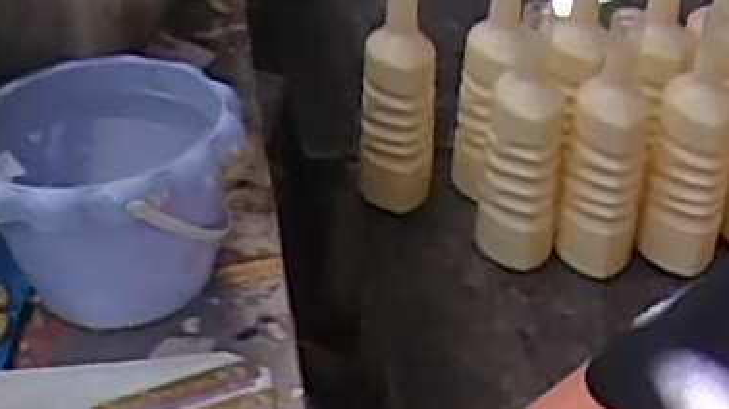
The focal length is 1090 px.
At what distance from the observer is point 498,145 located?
1.031 metres

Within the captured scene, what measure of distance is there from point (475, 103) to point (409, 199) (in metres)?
0.130

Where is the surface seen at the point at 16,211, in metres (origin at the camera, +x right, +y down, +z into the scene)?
(-0.174, 0.003, 0.548)

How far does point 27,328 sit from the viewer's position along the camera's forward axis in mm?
634

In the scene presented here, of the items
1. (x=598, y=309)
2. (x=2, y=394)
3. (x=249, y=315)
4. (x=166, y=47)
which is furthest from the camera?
(x=598, y=309)

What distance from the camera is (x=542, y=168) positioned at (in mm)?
1044

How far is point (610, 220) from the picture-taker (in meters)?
1.072

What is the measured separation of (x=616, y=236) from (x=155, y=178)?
634 mm

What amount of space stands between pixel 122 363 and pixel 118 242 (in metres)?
0.078

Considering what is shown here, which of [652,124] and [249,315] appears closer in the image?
[249,315]

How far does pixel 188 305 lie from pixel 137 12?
1.217ft

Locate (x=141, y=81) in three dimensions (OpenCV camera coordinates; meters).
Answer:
(-0.135, -0.074, 0.666)

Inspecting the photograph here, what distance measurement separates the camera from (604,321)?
1053mm

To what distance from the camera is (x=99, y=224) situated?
549mm

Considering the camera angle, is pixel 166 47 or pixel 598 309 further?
pixel 598 309

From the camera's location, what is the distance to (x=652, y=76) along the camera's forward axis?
1.102 m

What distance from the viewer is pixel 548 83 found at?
1056 mm

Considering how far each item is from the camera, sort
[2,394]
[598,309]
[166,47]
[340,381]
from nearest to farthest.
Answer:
[2,394] < [166,47] < [598,309] < [340,381]

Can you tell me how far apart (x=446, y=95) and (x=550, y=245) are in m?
0.642

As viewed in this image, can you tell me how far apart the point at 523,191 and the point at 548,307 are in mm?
114

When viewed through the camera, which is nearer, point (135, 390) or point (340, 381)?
point (135, 390)

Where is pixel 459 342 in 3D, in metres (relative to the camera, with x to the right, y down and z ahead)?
(0.089, 0.128, 1.011)

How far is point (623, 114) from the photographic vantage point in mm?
1005
